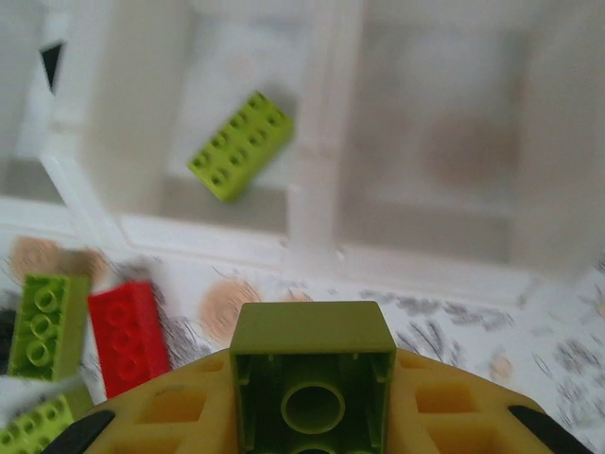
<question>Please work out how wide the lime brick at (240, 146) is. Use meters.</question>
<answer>Close to 0.04 m.</answer>
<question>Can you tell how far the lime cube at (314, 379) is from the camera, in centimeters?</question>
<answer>Approximately 7 cm.</answer>
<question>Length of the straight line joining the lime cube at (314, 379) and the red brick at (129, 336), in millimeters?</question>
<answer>I'd say 189 mm.</answer>
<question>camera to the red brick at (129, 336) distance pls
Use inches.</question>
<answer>Maybe 9 in.</answer>
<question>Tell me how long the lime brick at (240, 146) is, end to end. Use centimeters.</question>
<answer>Looks like 6 cm.</answer>
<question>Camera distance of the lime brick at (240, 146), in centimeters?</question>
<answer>The camera is 22 cm from the lime brick at (240, 146).</answer>
